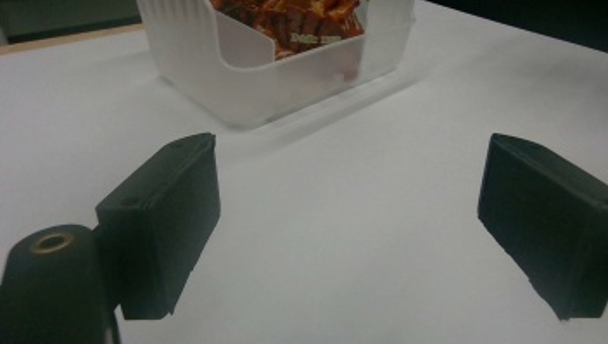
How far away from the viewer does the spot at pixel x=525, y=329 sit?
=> Close to 16.8 centimetres.
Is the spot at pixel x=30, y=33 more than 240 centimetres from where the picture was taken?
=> no
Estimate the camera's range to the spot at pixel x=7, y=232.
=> It's about 19.5 centimetres away.
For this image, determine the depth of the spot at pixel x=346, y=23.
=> The depth is 31.8 centimetres.
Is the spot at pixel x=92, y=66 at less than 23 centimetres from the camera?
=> no
